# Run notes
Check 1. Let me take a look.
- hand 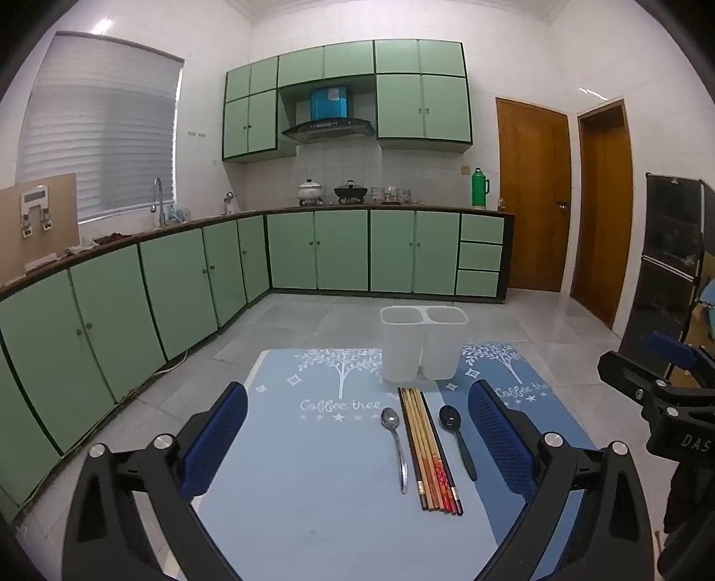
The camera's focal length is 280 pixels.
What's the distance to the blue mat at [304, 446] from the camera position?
344 millimeters
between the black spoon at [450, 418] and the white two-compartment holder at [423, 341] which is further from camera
The white two-compartment holder
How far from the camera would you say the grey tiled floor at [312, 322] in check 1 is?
1926 millimeters
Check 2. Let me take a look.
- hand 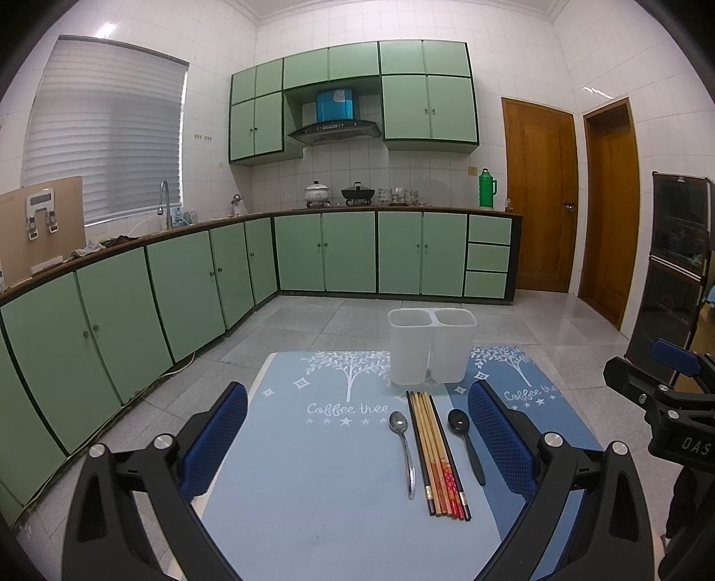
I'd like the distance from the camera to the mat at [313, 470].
308 millimeters
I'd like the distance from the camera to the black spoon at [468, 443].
332 millimeters
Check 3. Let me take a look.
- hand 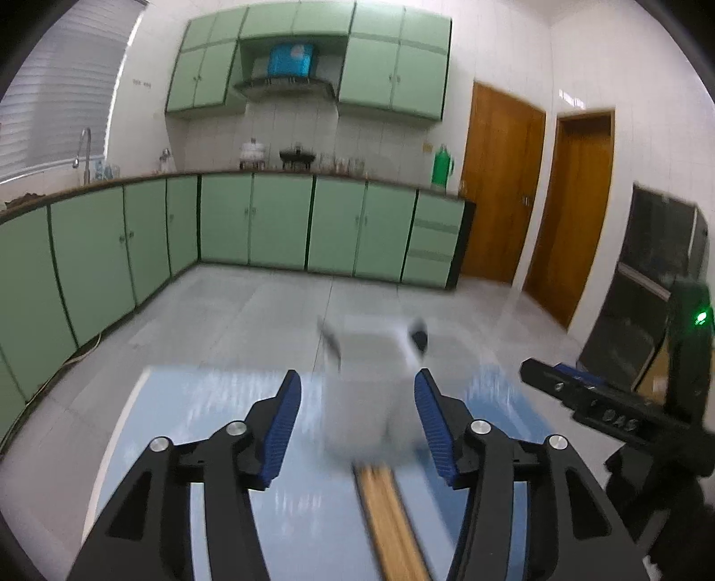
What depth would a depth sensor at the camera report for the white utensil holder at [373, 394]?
223 millimeters
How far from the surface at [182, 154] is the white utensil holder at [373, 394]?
2947 millimeters
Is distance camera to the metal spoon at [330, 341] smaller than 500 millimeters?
Yes
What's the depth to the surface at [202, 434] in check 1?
72 millimeters
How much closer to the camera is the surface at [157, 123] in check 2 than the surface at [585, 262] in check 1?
811 millimeters
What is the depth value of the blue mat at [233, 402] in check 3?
301 millimeters
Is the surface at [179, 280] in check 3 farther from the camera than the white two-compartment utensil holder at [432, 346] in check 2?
Yes
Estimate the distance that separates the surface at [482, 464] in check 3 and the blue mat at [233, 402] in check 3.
316 millimeters
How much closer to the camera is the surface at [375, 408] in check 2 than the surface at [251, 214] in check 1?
1661 millimeters
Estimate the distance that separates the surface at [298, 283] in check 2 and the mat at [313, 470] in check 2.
2268 millimeters
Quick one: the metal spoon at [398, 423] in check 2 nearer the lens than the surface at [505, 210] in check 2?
Yes
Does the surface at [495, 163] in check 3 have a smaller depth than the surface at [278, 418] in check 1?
No
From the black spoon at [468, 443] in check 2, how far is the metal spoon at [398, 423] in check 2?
108 millimeters
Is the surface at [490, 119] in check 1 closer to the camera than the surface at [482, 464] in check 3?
No
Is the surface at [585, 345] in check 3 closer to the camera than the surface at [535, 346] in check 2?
Yes
